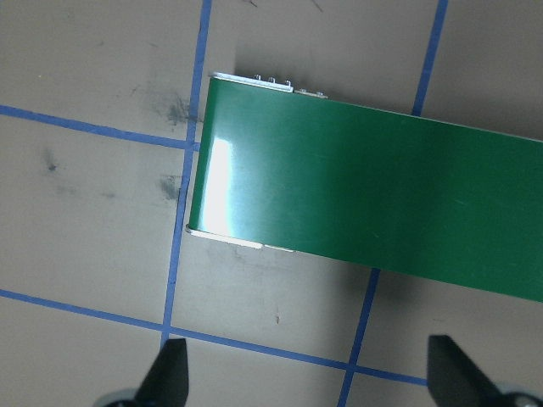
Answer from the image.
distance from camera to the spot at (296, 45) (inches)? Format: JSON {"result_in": 16.6}
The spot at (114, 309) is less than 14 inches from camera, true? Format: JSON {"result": false}
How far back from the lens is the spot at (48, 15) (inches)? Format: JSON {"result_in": 17.2}
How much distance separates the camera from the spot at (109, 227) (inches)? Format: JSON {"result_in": 19.0}
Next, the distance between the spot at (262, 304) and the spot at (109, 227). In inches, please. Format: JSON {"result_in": 8.3}
